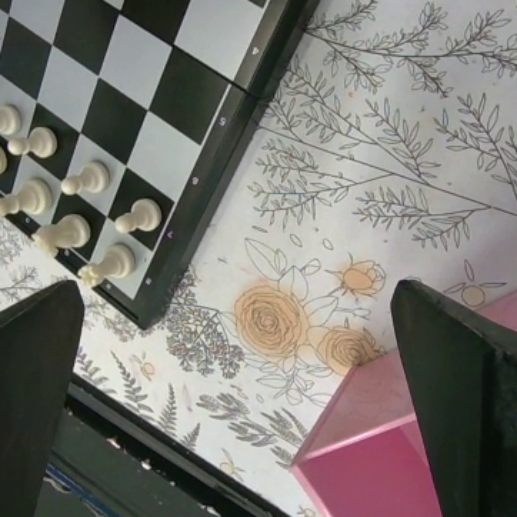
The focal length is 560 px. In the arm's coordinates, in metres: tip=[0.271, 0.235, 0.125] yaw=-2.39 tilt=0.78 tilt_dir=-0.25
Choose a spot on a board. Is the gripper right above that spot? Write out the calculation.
Board: at (134, 4)
Spot straight below the gripper: (357, 214)
Offset right in the image ≈ -0.097 m
Offset up in the image ≈ 0.091 m
Image right, in the arm's axes = (cos(yaw), sin(yaw)) = (cos(-2.39), sin(-2.39)) = (-0.731, -0.683)
Image up, in the arm's axes = (-sin(yaw), cos(yaw)) = (0.683, -0.731)
Move = offset right * image right + offset up * image up = -0.097 * (-0.731, -0.683) + 0.091 * (0.683, -0.731) = (0.133, 0.000) m
Goal = tip + move = (0.271, 0.235) + (0.133, 0.000) = (0.404, 0.235) m
Distance to move = sqrt(0.133^2 + 0.000^2) = 0.133 m
Lined up (within 0.02 m)? 0.133 >= 0.02, so no
